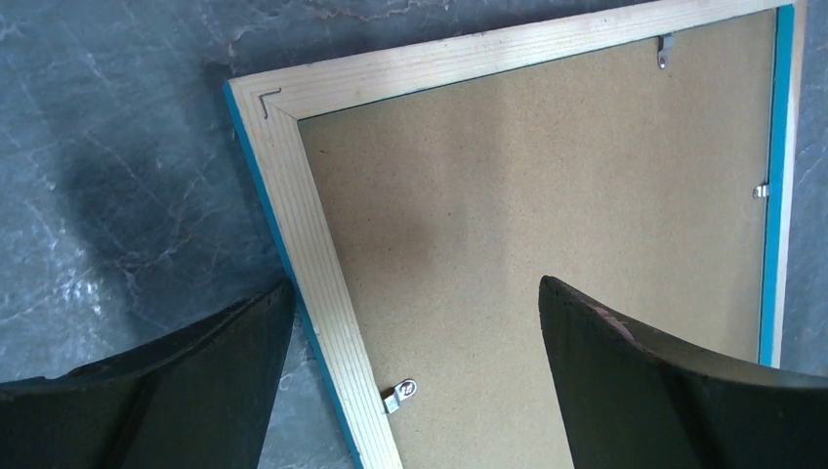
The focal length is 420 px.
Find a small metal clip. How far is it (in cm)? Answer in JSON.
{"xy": [403, 390], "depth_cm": 17.7}
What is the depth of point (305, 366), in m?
0.16
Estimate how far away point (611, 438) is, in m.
0.09
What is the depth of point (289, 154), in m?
0.13
